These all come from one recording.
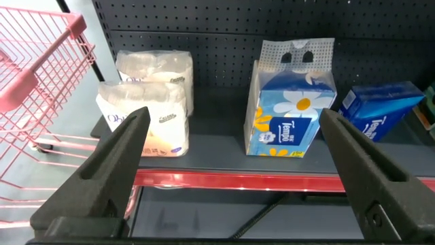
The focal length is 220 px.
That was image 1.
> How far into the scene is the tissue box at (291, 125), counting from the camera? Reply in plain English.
I'd estimate 17.0 in.
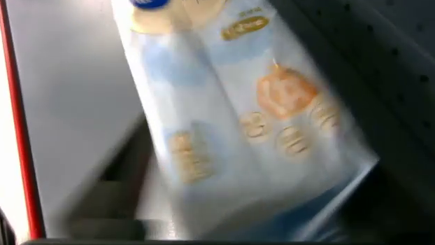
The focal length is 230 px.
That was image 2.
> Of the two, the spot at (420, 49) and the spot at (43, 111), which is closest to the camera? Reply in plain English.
The spot at (420, 49) is nearer the lens.
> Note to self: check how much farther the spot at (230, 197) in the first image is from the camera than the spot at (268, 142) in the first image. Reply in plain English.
About 14.9 in.
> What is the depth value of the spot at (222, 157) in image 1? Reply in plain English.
20.2 in from the camera.
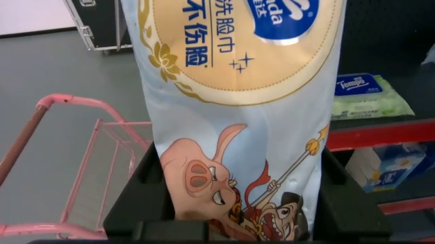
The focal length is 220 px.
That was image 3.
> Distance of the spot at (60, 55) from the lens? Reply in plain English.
Approximately 103.2 in.
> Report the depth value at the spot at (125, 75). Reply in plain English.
I'd estimate 90.3 in.
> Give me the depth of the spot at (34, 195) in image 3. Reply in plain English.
The camera is 57.6 in from the spot at (34, 195) in image 3.
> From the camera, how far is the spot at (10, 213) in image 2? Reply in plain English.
I'd estimate 7.4 in.
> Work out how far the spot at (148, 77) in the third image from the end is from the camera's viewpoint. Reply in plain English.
That's 18.9 in.
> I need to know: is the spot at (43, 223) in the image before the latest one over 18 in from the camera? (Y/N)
N
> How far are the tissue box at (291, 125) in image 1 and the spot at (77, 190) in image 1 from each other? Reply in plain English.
Approximately 16.1 in.
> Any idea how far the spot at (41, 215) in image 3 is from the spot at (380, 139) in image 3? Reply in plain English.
Around 69.4 in.
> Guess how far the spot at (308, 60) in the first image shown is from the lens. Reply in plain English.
Roughly 15.5 in.
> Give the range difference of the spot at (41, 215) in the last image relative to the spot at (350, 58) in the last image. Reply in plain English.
About 29.9 in.
